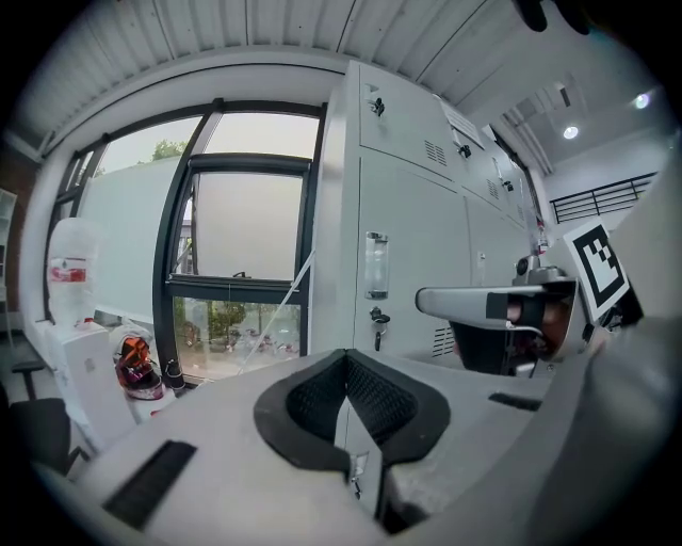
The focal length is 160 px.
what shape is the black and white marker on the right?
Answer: it's a square, seen at an angle.
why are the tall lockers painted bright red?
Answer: they're not red, they're light grey
what depth is the spot at (392, 255) at
Give it in centimeters. No need to be exact. Write numbers in words.
Answer: Twenty-six centimetres
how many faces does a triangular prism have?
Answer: five
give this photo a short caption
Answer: gripper view of lockers beside a big window
Which is more close to camera, the spot at (363, 328) or the spot at (224, 263)?
Answer: The spot at (363, 328)
